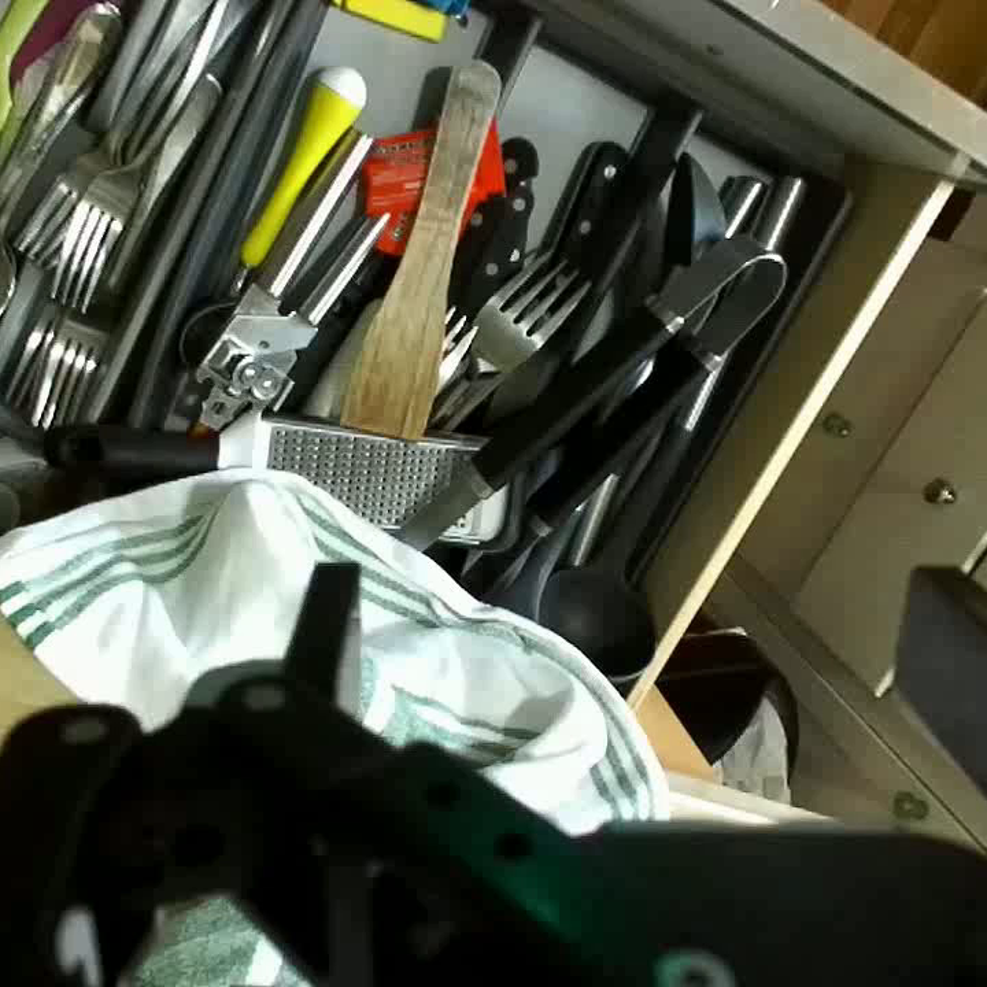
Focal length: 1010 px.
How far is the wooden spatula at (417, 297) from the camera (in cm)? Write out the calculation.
Physical size ≈ 20.7 cm
Edge pixels: (379, 432), (485, 63)
Apparent size = √((485 - 379)² + (432 - 63)²) = 384 px
Depth = focal length × physical size / apparent size = 1010 × 20.7 / 384 = 54.4 cm
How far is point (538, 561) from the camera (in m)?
0.62
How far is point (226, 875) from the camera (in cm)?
11.6
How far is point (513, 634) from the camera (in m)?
0.56
